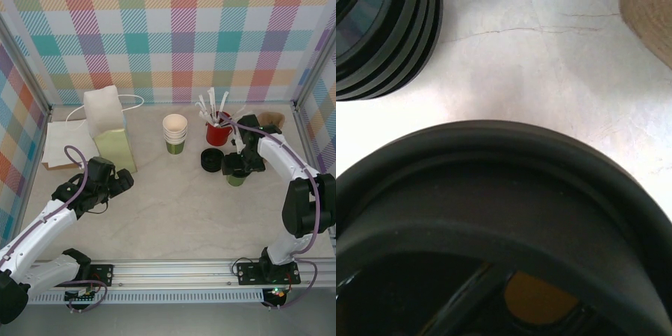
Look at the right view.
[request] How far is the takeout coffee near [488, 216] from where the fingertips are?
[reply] Looks like 0.056 meters.
